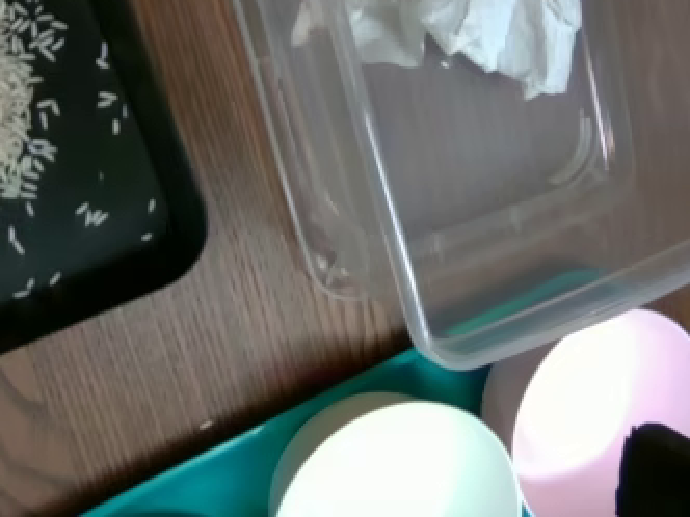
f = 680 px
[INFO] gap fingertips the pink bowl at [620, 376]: 0.328 meters
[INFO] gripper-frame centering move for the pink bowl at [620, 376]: right 0.174 meters, down 0.170 meters
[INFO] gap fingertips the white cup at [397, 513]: 0.278 meters
